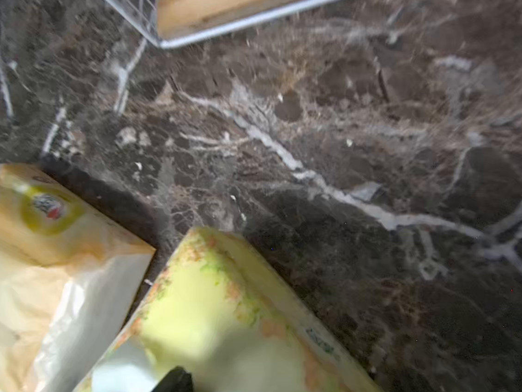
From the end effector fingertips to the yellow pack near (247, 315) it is 2 centimeters.
